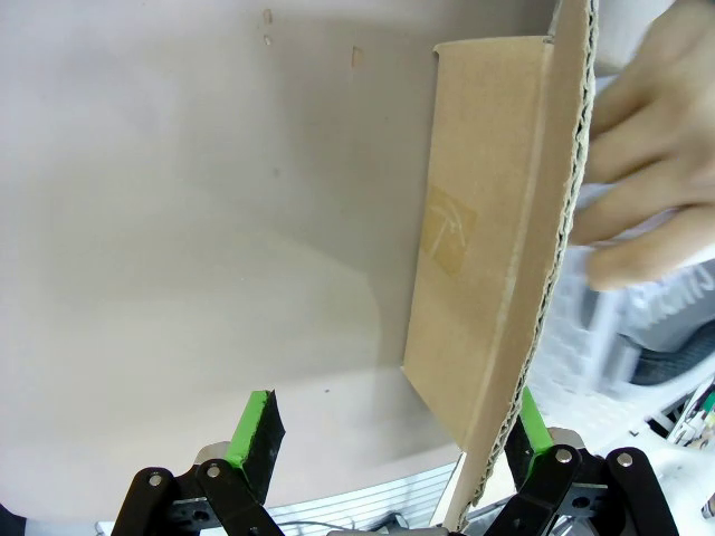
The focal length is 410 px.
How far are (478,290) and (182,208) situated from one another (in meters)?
0.18

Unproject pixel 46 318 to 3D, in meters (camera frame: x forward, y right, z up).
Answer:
(0.212, -0.206, -0.030)

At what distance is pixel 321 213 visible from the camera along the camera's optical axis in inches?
9.96

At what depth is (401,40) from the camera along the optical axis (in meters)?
0.22

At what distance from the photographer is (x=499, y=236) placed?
0.20 meters

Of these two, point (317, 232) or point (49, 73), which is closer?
point (49, 73)

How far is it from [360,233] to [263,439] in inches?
6.79

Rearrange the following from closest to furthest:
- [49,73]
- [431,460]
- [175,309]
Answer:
[49,73]
[175,309]
[431,460]

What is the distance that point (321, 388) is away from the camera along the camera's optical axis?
31.5 cm

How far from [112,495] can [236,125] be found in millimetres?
342

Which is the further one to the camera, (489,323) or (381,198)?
(381,198)

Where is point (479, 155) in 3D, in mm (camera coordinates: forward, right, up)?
(206, 66, 64)

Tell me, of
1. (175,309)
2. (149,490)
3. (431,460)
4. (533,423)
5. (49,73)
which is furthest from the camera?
(431,460)

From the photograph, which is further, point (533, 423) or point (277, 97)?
point (277, 97)

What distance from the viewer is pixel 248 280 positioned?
25.5 cm

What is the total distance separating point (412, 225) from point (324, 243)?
0.06 meters

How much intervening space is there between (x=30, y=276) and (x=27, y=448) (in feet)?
0.56

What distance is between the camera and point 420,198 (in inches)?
10.77

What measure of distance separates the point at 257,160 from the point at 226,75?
0.05 meters

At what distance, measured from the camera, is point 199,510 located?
0.09 meters

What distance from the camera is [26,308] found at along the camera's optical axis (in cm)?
20.4

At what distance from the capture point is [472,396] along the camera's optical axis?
0.757 feet

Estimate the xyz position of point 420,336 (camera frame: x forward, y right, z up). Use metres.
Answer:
(0.294, 0.046, -0.046)
